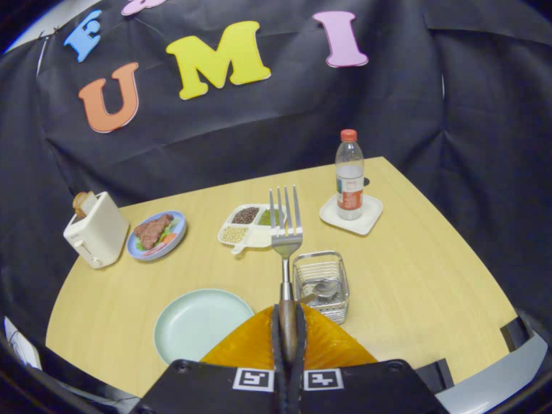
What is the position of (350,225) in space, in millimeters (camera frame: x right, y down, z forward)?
(165, 46, 499)

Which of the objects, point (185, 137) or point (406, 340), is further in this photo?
point (185, 137)

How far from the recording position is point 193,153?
85.7 centimetres

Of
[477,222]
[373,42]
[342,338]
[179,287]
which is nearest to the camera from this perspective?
[342,338]

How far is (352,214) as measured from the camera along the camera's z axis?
0.50m

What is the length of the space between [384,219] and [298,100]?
0.59 m

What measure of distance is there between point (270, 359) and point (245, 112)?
0.86 meters

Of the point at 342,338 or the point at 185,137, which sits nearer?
the point at 342,338

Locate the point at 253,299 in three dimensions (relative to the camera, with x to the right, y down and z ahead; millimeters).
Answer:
(-43, 192, 389)

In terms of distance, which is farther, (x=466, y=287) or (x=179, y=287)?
(x=179, y=287)

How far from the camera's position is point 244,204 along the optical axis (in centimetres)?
67.9

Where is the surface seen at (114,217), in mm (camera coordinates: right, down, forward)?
(-505, 35, 592)

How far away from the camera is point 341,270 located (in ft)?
1.04

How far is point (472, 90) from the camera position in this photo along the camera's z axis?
48.7 centimetres

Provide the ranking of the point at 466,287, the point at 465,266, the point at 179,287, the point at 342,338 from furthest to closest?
the point at 179,287
the point at 465,266
the point at 466,287
the point at 342,338

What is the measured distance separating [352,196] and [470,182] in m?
0.67

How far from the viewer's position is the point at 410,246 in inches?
15.96

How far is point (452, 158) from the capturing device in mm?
757

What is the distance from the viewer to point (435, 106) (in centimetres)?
69.8

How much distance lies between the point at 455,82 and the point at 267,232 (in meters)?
0.94

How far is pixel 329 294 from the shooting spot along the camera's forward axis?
1.077 feet

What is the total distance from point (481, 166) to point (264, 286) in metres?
0.89

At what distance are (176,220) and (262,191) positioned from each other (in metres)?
0.28
